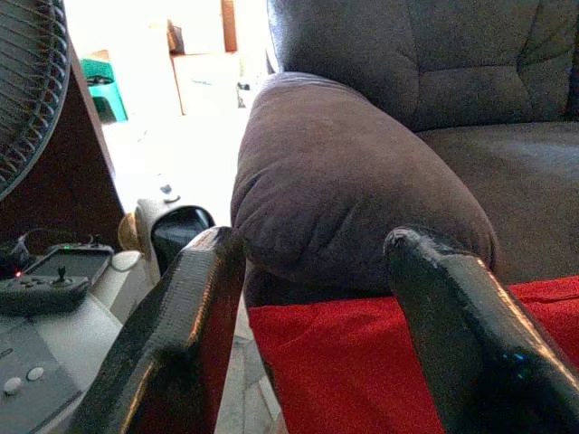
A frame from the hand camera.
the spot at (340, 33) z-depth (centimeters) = 73
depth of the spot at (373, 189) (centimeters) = 30
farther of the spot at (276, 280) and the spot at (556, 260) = spot at (556, 260)
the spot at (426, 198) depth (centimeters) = 31
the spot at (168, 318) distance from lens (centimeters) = 6
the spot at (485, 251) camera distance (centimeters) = 32
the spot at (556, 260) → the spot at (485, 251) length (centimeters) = 16
